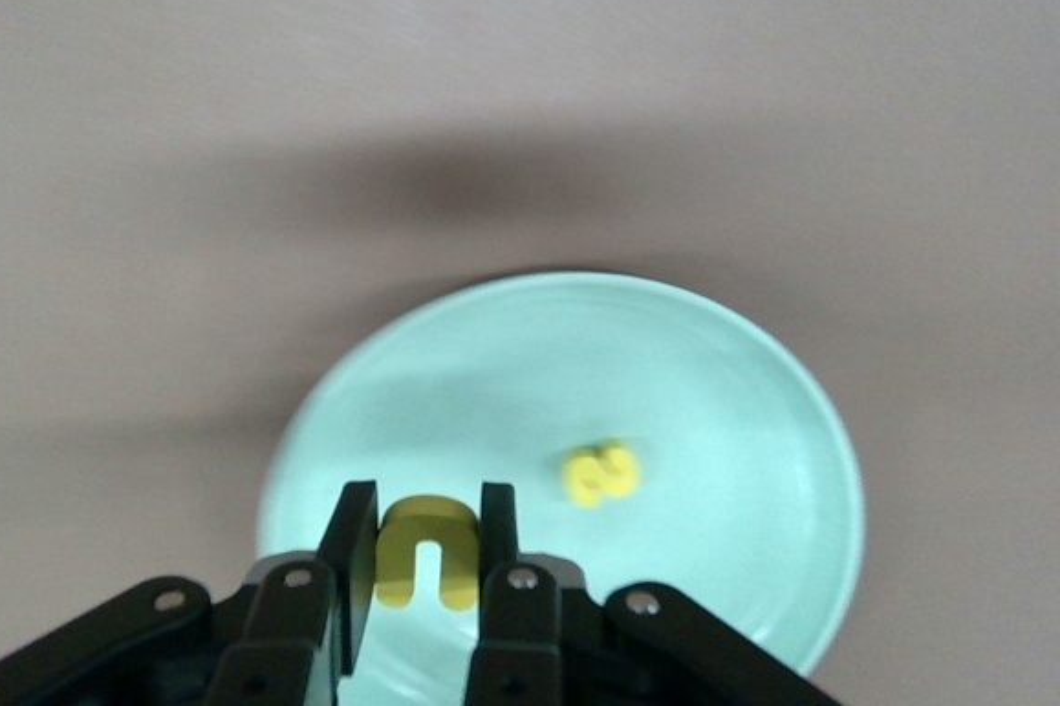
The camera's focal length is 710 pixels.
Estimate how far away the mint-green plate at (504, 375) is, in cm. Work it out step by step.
Physical size ≈ 18.2 cm
Edge pixels: (318, 386), (863, 506)
Size in the image = √((863 − 318)² + (506 − 386)²) = 558 px
Depth = focal length × physical size / size in the image = 710 × 18.2 / 558 = 23.2 cm
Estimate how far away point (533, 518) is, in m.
0.26
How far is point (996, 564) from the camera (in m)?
0.27
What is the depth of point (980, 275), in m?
0.24
